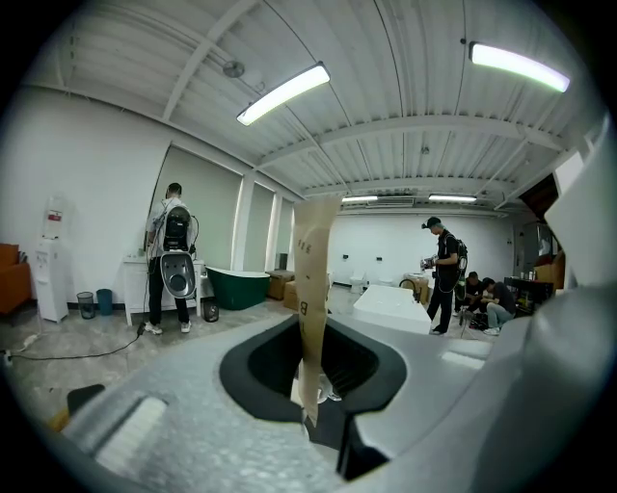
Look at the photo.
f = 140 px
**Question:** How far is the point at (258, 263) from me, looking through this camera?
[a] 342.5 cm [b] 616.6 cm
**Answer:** [a] 342.5 cm

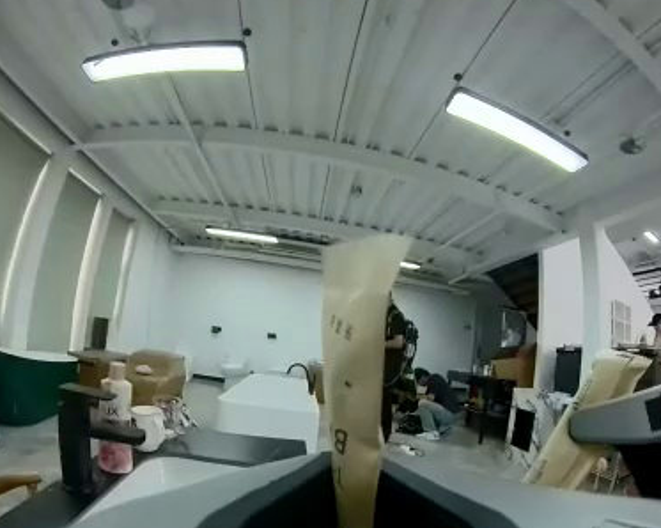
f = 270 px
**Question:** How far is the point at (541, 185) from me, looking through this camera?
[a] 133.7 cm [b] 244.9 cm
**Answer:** [b] 244.9 cm

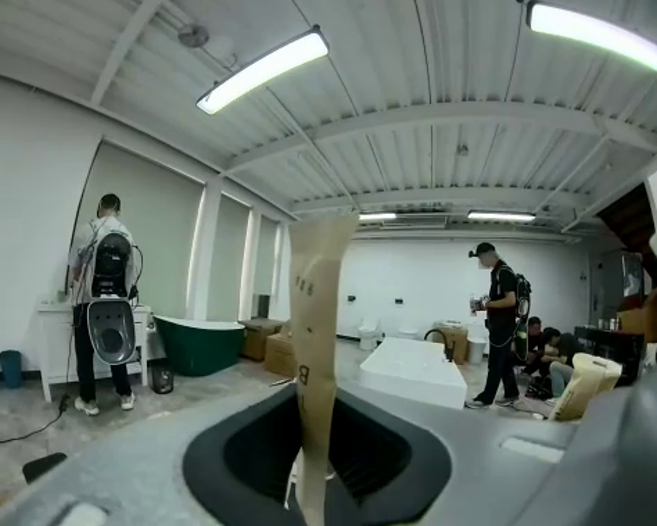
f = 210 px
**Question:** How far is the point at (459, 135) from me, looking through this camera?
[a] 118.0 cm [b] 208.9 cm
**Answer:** [b] 208.9 cm

